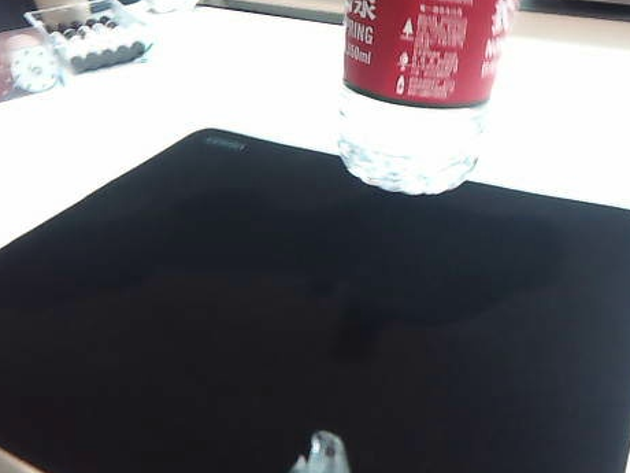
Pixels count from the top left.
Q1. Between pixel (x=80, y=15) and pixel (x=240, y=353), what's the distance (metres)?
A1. Approximately 0.633 metres

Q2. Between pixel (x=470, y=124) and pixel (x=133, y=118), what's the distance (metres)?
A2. Approximately 0.394 metres

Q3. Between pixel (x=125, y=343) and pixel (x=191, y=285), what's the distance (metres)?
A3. Approximately 0.048 metres

